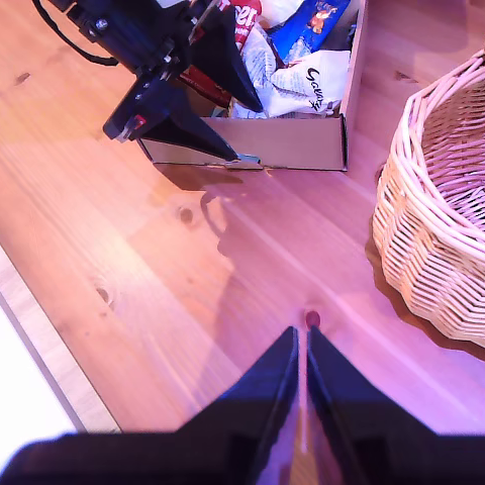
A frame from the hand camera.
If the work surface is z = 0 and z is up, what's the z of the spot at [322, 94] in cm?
5.7
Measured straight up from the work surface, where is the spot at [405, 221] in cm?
10.0
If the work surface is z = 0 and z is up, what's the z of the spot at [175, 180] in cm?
0.0
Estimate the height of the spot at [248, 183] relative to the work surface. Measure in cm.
0.0
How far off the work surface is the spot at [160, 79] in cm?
13.5
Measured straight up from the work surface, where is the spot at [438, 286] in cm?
7.7
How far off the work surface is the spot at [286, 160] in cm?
1.7
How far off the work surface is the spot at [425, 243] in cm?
10.0
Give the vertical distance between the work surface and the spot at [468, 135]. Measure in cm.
5.3
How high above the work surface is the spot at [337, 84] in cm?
6.0
